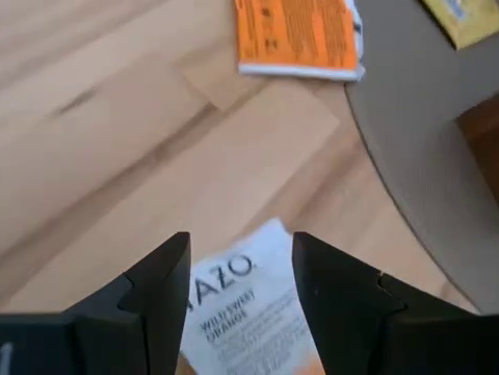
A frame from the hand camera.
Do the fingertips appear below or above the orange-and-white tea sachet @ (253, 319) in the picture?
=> above
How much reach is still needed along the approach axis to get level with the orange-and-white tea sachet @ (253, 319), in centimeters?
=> 1.3
